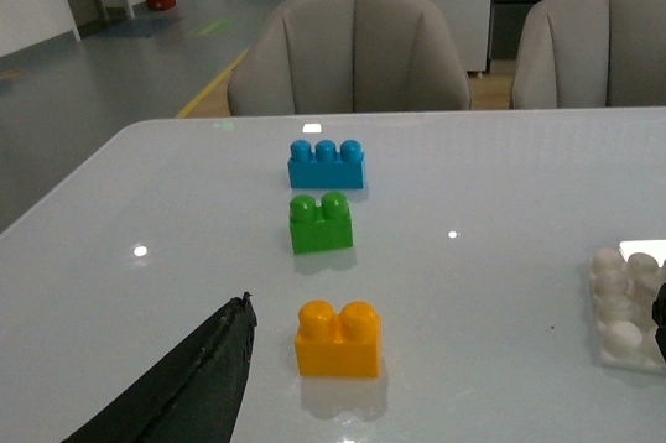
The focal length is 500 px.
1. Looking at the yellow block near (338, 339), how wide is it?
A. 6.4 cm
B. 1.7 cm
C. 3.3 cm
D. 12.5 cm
A
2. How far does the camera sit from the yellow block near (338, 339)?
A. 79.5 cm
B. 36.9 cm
B
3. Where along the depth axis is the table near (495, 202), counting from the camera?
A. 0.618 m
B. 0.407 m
A
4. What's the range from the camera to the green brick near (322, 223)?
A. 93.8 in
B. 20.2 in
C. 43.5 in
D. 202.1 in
B
